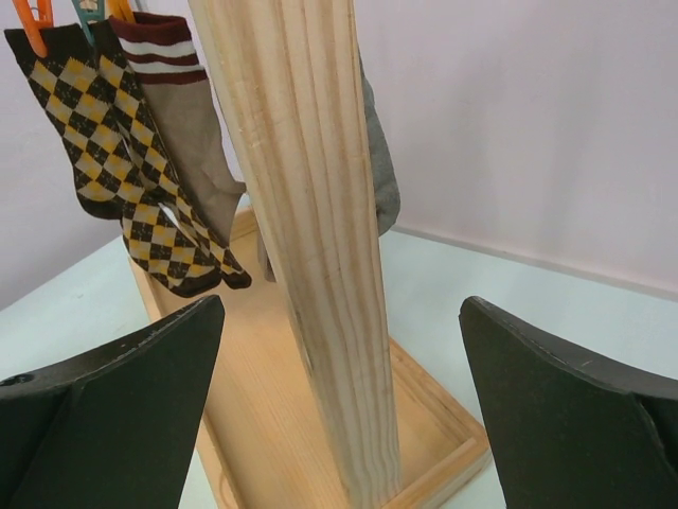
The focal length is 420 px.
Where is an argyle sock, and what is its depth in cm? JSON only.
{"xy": [135, 121], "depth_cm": 39.1}
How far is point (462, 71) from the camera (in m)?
0.54
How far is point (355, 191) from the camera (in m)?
0.17
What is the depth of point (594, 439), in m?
0.07
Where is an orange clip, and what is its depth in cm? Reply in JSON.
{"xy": [46, 18], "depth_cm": 34.7}
